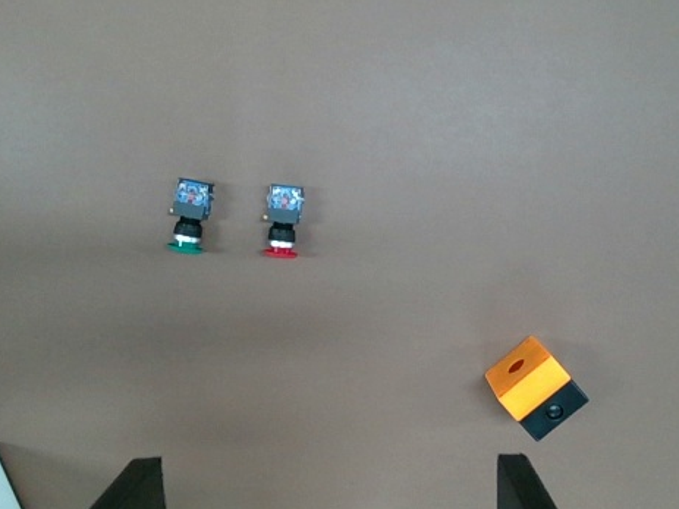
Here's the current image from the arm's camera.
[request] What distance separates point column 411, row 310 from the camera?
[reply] 0.643 meters, roughly.
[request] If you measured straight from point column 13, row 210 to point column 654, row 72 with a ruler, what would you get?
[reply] Just about 0.718 meters.
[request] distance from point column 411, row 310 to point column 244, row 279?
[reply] That's roughly 0.192 meters.
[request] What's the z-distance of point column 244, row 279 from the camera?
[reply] It's about 0.647 meters away.
